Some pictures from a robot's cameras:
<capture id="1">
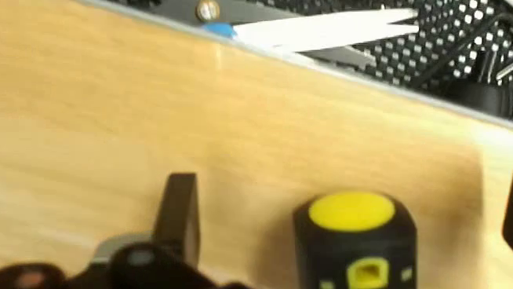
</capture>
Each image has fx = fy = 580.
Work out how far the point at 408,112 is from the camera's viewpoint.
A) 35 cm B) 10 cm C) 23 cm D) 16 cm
D
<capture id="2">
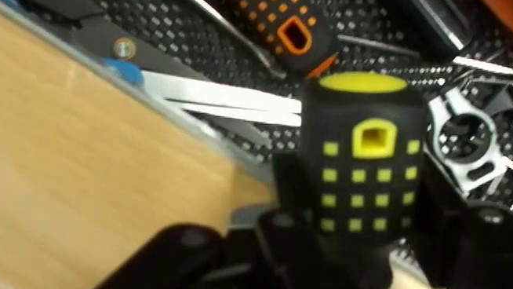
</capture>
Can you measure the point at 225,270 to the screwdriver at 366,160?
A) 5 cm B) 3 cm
A
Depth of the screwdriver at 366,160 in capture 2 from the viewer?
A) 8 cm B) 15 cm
B
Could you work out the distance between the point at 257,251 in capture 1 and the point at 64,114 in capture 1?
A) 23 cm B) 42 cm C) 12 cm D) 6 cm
D
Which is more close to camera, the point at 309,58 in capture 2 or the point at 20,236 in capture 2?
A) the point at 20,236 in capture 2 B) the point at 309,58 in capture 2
A
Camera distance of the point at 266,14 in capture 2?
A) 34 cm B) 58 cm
A
